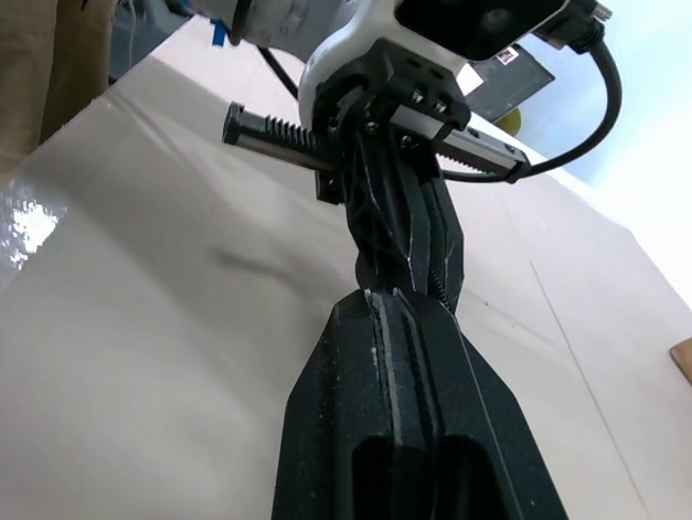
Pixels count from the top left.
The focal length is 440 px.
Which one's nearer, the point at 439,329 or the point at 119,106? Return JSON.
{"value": "point at 439,329"}

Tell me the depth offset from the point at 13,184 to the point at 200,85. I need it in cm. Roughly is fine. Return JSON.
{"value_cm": 15}

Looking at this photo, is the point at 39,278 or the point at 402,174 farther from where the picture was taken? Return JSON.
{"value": "point at 39,278"}

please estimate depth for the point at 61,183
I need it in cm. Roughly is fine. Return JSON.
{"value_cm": 21}

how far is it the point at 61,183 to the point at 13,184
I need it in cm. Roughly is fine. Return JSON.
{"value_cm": 2}

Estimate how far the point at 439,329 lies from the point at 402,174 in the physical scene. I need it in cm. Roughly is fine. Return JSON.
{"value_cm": 7}

